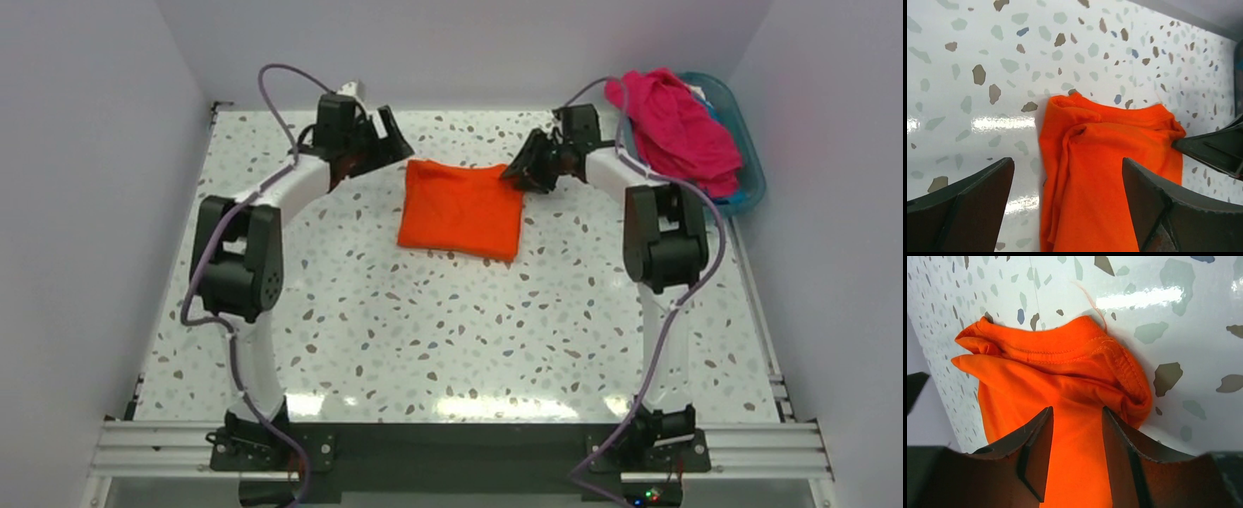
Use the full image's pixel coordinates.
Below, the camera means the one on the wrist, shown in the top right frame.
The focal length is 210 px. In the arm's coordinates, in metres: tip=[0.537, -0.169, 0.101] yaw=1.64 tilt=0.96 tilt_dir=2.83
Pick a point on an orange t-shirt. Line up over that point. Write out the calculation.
Orange t-shirt: pixel (1106, 157)
Spot straight below the gripper: (1029, 150)
Gap right in the picture: about 0.088 m
Gap up in the picture: about -0.009 m
Picture right, in the arm's axes = (cos(yaw), sin(yaw)) = (cos(1.64), sin(1.64)) = (-0.069, 0.998)
Picture up, in the arm's axes = (-sin(yaw), cos(yaw)) = (-0.998, -0.069)
Move = gap right * picture right + gap up * picture up = 0.088 * (-0.069, 0.998) + (-0.009) * (-0.998, -0.069) = (0.003, 0.088) m
Target = tip + move = (0.537, -0.169) + (0.003, 0.088) = (0.540, -0.081) m
Length of the move = sqrt(0.003^2 + 0.088^2) = 0.088 m
Lined up to begin with (within 0.02 m)? 0.088 >= 0.02, so no
